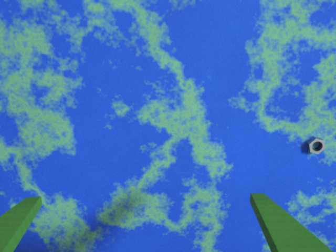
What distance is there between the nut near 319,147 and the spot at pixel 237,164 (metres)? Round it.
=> About 0.05 m
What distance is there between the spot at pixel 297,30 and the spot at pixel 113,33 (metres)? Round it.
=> About 0.11 m
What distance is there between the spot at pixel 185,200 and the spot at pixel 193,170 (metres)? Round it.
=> About 0.02 m
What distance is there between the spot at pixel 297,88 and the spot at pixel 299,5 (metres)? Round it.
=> About 0.05 m
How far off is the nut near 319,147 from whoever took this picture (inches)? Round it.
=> About 9 in
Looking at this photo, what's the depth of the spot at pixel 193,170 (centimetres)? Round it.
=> About 23 cm
